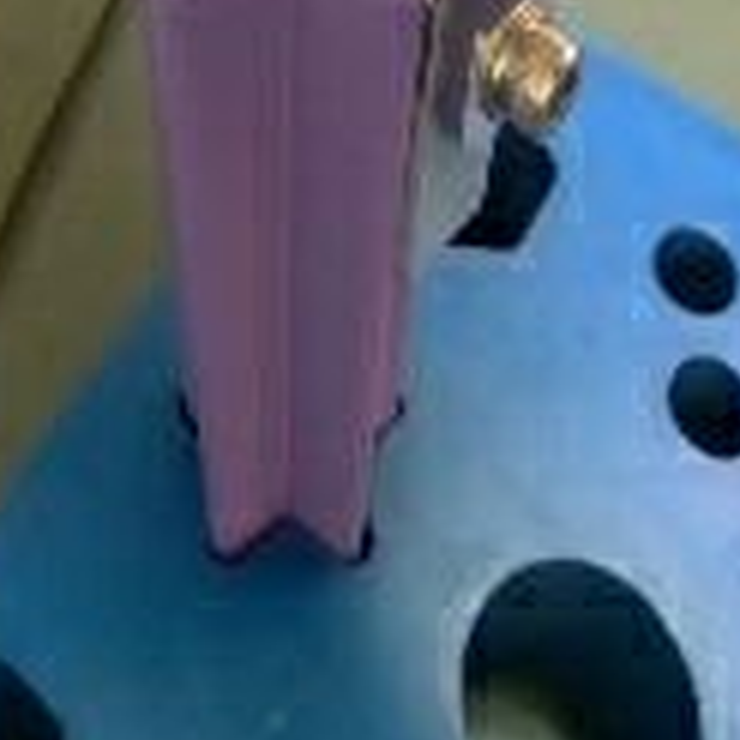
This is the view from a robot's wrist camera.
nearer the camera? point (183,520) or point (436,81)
Point (436,81)
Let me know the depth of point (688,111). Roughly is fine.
0.24 m
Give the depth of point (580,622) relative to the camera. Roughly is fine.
0.20 m
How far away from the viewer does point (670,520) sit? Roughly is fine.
0.19 m
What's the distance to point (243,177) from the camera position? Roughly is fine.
0.12 m
